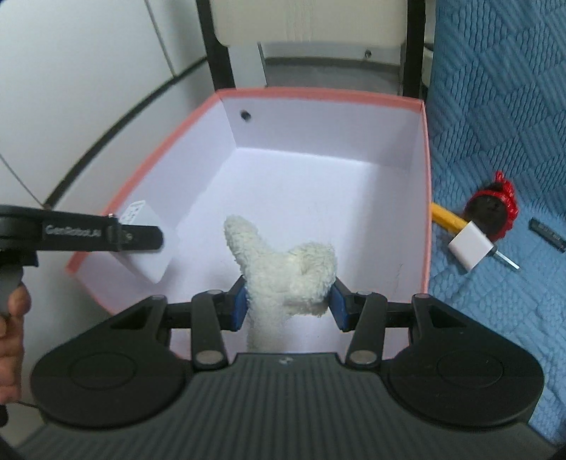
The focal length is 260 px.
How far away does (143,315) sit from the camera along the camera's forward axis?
7.6 cm

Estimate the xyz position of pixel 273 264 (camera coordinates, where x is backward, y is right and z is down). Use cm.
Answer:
(-12.9, -0.6, 2.3)

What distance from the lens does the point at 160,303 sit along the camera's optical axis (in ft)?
0.266

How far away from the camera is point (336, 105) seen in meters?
0.323

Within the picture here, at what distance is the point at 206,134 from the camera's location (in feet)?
1.235

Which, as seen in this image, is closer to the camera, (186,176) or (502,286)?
(502,286)

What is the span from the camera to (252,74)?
69.1 centimetres

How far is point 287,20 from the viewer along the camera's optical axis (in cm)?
29.0

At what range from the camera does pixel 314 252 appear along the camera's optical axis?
134 millimetres

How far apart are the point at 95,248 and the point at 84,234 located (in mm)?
12

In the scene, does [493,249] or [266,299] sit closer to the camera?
[266,299]

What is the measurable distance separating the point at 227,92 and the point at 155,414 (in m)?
0.413

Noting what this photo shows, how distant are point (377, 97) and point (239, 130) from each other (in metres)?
0.235

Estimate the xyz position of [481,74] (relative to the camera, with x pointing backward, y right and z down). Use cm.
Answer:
(-21.0, 23.2, -17.1)

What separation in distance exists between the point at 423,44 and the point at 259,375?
1.130ft

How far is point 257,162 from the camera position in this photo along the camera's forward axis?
42.1 cm

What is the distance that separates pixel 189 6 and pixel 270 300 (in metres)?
0.597

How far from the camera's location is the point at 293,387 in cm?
4.7

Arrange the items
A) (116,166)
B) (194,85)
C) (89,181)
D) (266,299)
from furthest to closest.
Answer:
(194,85) > (116,166) > (89,181) > (266,299)

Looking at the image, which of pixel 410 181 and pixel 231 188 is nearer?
pixel 410 181

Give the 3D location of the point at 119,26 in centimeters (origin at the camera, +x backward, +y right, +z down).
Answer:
(-28.9, -28.8, -33.1)

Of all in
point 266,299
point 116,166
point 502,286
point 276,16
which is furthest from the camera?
point 116,166

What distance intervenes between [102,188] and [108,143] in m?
0.082
